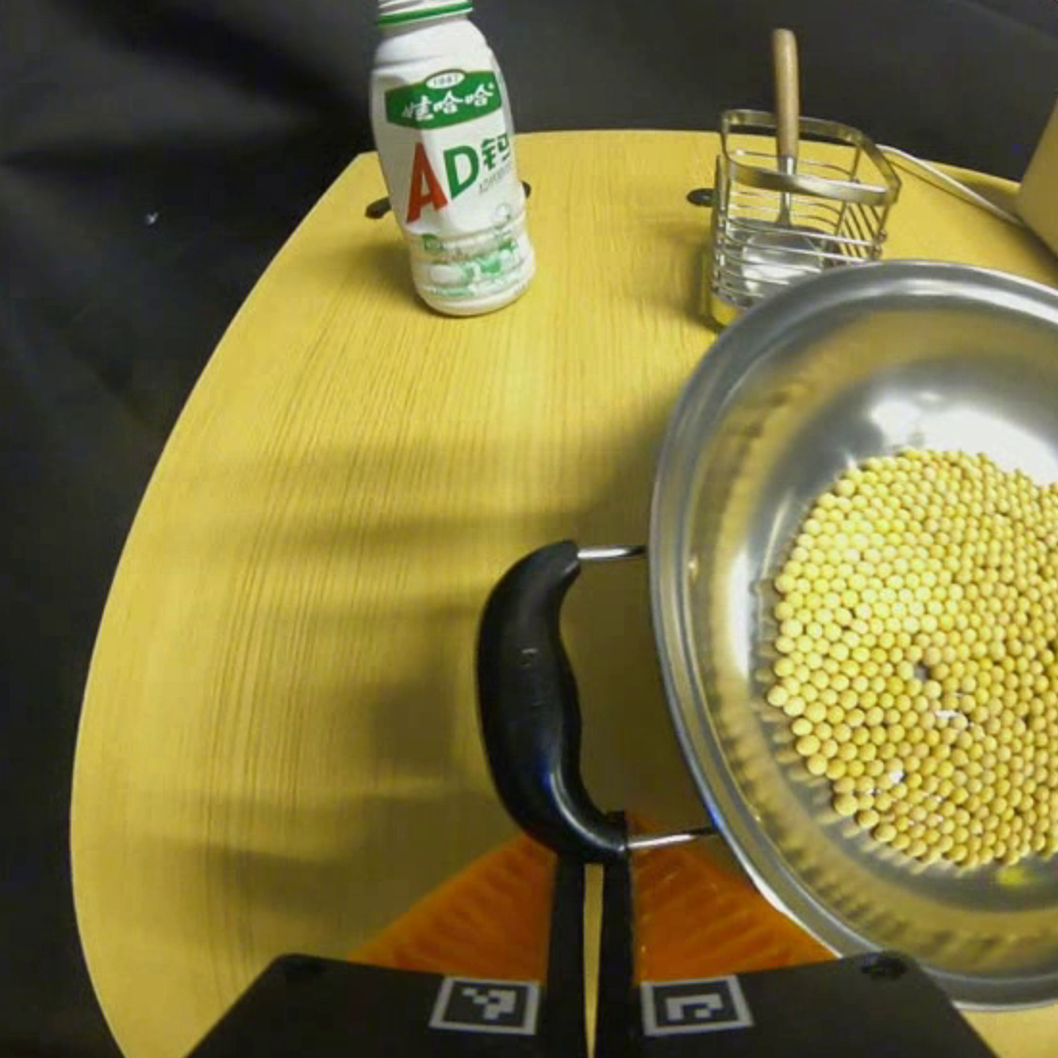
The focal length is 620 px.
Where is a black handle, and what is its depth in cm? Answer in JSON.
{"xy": [521, 659], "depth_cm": 12.2}
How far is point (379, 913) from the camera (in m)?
0.151
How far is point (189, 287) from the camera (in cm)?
49.4
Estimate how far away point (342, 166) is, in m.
0.450
